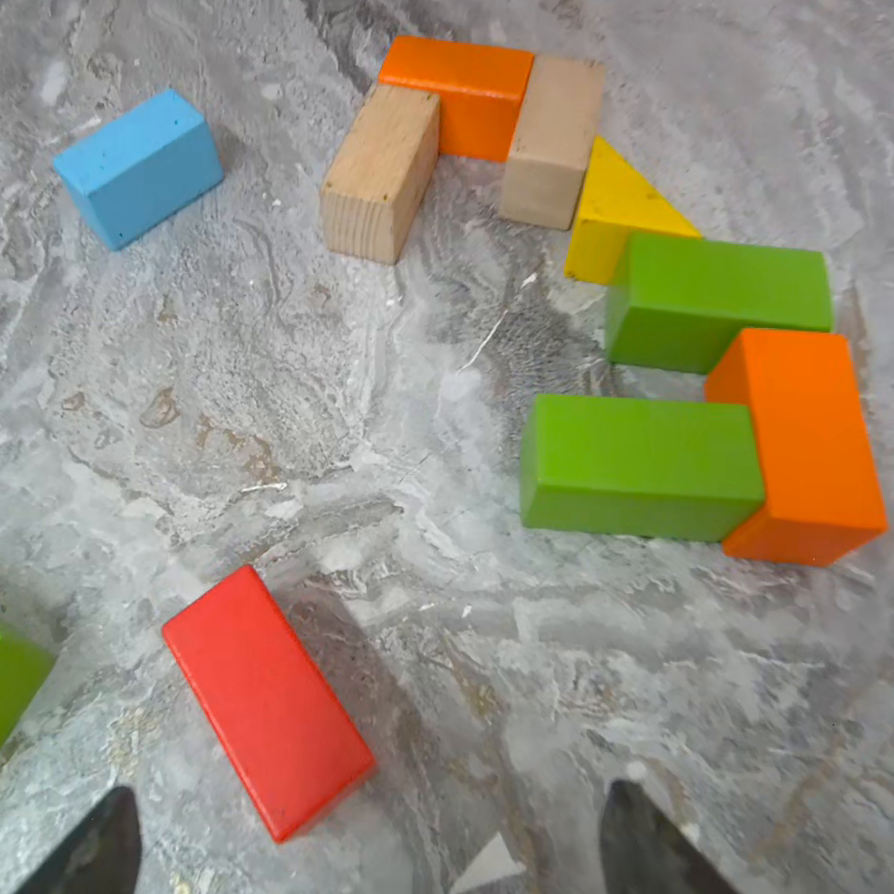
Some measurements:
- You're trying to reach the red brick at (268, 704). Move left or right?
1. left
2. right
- 1
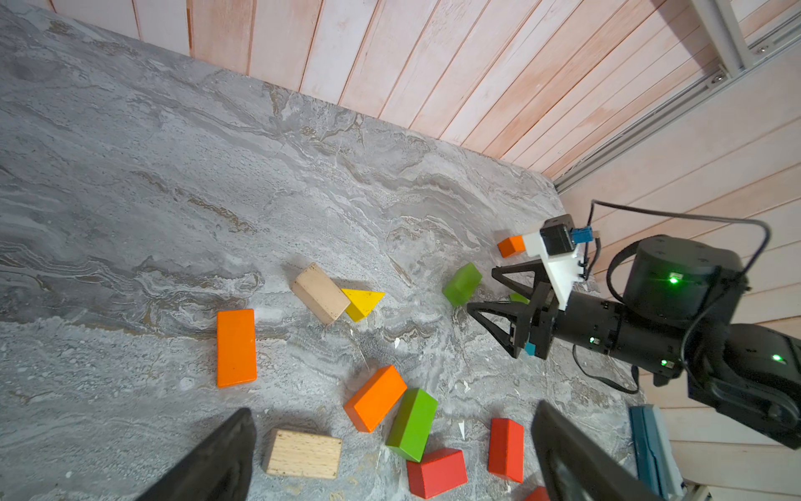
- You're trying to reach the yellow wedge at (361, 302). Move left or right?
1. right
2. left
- 2
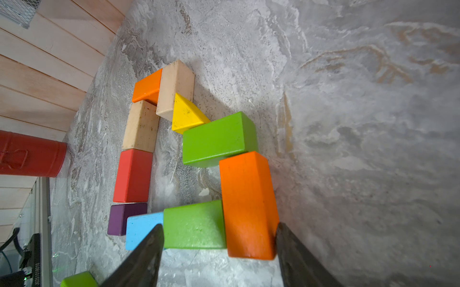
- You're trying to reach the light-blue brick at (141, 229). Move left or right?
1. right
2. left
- 2
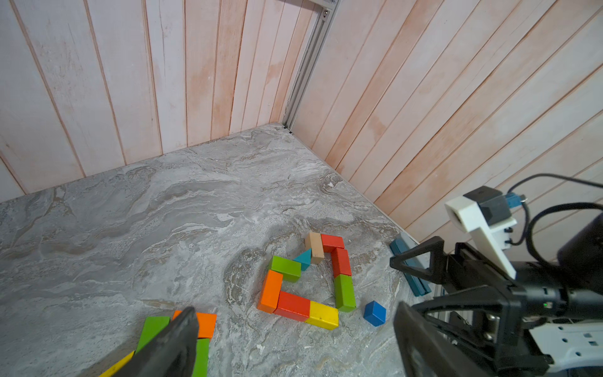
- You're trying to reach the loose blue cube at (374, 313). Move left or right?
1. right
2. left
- 1
